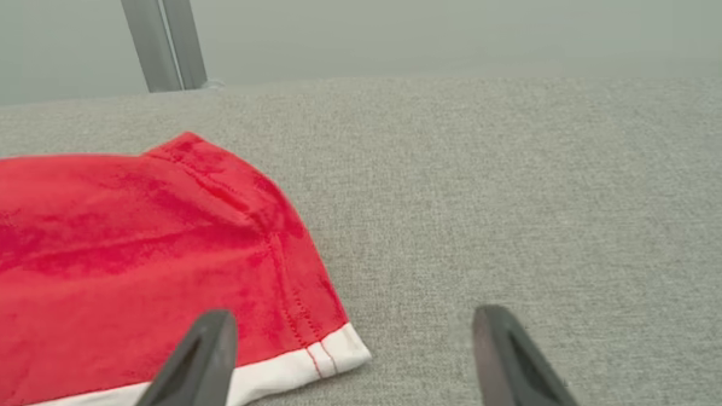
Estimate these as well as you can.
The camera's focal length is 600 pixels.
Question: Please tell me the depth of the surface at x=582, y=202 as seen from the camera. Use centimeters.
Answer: That's 26.0 centimeters.

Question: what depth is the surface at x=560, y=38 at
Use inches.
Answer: The camera is 28.4 inches from the surface at x=560, y=38.

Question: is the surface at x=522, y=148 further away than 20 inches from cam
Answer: No

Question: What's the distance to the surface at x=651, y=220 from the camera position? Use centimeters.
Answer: Estimated at 24.7 centimeters.

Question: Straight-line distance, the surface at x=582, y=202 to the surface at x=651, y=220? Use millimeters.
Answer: Approximately 28 millimeters.

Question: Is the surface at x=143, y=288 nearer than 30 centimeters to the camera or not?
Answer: Yes

